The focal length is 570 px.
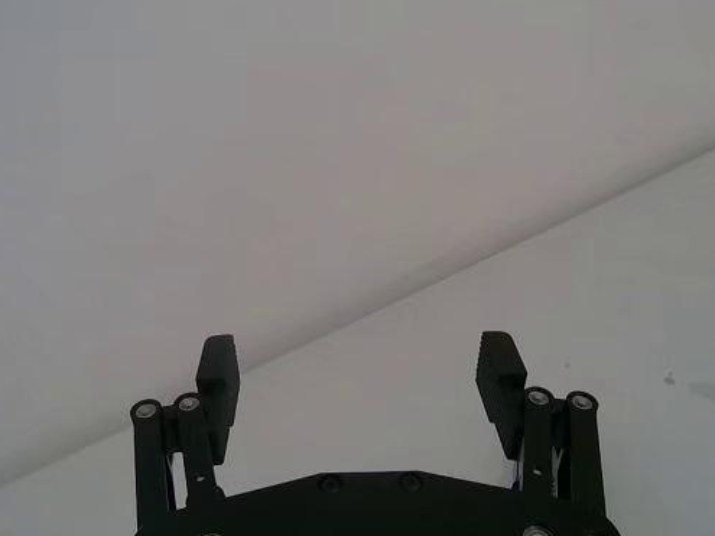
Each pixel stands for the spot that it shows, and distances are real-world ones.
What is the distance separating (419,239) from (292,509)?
1.177 ft

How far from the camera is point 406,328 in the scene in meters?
0.41

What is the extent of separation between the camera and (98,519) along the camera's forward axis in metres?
0.30

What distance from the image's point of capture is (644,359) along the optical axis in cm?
32.8

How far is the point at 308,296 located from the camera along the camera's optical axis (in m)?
0.41

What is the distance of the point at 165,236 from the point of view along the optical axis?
1.080ft

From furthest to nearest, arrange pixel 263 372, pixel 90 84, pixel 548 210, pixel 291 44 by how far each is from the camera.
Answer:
pixel 548 210, pixel 263 372, pixel 291 44, pixel 90 84

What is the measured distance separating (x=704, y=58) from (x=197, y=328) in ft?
1.73

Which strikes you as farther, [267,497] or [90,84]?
[90,84]

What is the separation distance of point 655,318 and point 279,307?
0.799 feet

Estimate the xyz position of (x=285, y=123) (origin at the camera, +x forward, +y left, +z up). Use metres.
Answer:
(0.349, 0.044, 0.088)

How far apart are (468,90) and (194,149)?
21.4 centimetres

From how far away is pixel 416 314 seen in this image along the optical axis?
0.42 metres

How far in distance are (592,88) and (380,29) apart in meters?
0.23

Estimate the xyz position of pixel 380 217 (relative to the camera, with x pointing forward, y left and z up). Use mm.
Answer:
(423, -17, 37)

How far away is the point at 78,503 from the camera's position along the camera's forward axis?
12.19 inches

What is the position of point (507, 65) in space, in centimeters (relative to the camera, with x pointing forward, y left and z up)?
(44.0, -11.4, 15.4)

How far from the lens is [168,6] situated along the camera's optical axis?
0.29m

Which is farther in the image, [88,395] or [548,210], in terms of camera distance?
[548,210]

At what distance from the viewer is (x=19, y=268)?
0.955 feet

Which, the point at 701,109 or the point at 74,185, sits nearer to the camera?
the point at 74,185

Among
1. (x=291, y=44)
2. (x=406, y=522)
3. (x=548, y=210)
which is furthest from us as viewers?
(x=548, y=210)

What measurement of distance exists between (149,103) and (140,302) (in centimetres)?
11.5
